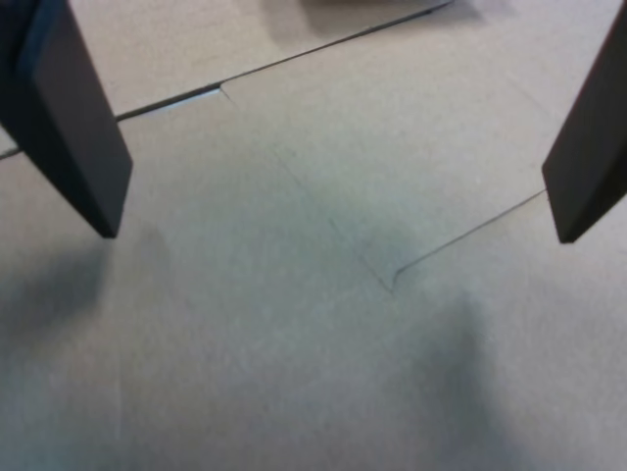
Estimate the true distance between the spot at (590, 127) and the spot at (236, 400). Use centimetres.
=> 8.0 centimetres
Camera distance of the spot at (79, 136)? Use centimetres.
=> 9.7 centimetres
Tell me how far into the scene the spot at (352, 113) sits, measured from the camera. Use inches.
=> 6.7 inches
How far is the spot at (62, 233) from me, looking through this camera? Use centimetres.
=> 13.2 centimetres
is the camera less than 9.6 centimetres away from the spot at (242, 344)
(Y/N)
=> N
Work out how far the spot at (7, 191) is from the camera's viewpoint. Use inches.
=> 5.3 inches
